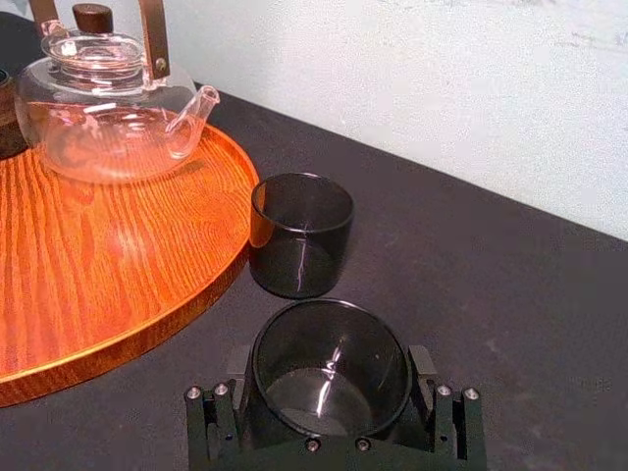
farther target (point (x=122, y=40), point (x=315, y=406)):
Point (x=122, y=40)
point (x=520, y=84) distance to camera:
34.4cm
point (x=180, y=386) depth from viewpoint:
20.0cm
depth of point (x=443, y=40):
35.9cm
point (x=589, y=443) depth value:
20.2cm
